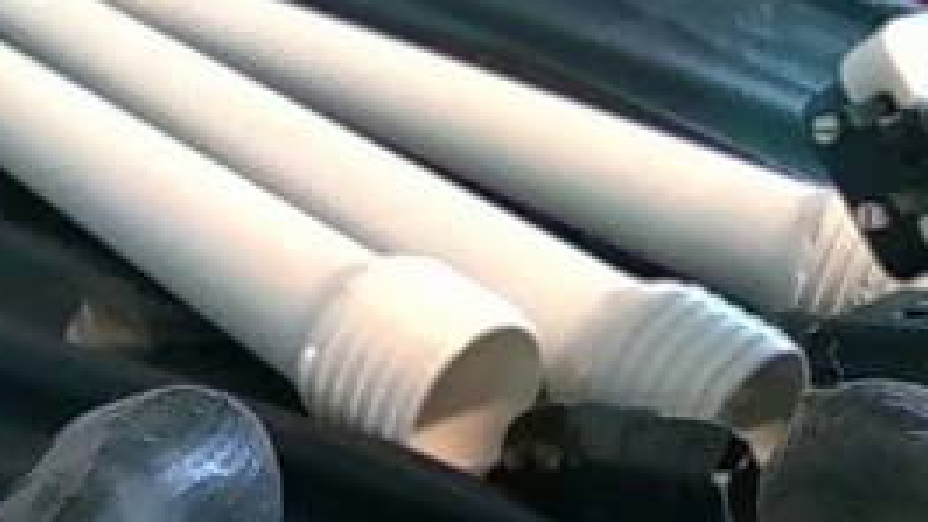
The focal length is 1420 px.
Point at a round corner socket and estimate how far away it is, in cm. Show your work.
Pixel: (421, 359)
Opposite edges: (318, 317), (538, 398)
Span in pixels = √((538 - 318)² + (398 - 317)²) = 234 px
True span ≈ 5.8 cm
Distance = focal length × true span / span in pixels = 1420 × 5.8 / 234 = 35.2 cm
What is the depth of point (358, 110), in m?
0.49
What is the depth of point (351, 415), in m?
0.34
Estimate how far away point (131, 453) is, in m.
0.09
